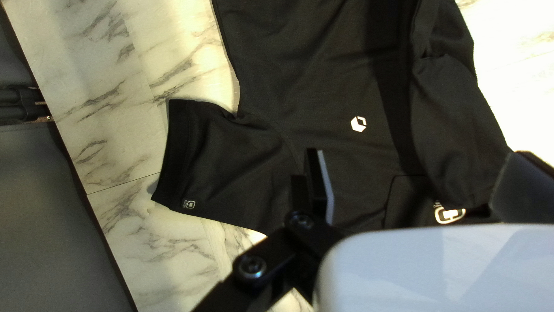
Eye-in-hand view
Q1. Which is the far one, point (362, 256) or point (318, 55)?
a. point (362, 256)
b. point (318, 55)
A1. b

Q2. Which is the far one, point (420, 71) or point (430, 261)?
a. point (420, 71)
b. point (430, 261)
A2. a

Q3. Which is the far one, point (40, 85) or point (526, 204)?
a. point (40, 85)
b. point (526, 204)
A3. a

Q4. Please tell me the depth of point (140, 110) as seen from the camera.
a. 0.877m
b. 1.240m
c. 0.621m
d. 0.439m
A4. d

Q5. How far is point (40, 85) away from point (420, 71)?
a. 0.289m
b. 0.516m
A5. b

